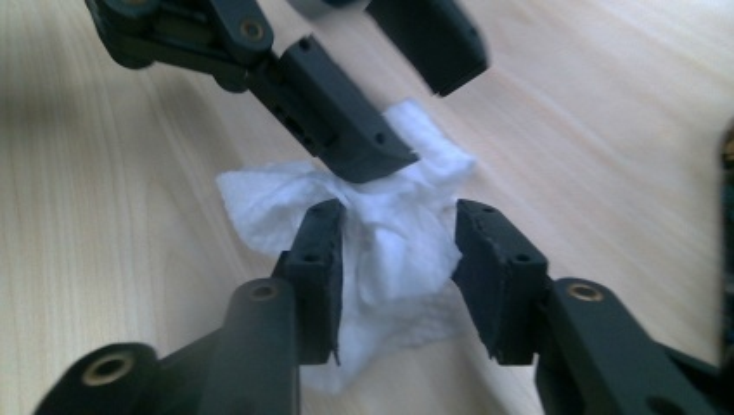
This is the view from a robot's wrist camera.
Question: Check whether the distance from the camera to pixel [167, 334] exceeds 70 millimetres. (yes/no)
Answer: yes

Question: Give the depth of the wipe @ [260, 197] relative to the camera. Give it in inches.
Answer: Roughly 4 inches from the viewpoint.

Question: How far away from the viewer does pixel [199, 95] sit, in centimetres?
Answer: 18 centimetres from the camera.

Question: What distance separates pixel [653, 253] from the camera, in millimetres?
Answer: Approximately 118 millimetres.

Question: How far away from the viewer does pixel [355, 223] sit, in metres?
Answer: It's roughly 0.10 metres from the lens.

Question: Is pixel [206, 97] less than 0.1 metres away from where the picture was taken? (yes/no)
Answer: no

